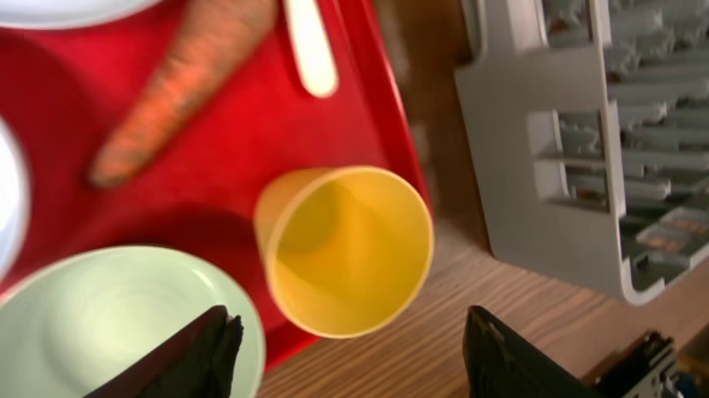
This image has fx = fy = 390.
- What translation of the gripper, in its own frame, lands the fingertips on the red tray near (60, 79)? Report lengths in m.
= left 0.136, up 0.038, forward 0.114
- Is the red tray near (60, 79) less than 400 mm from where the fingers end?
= yes
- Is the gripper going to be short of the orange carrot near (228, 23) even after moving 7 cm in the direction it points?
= yes
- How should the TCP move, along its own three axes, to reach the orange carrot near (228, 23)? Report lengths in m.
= left 0.056, up 0.062, forward 0.123
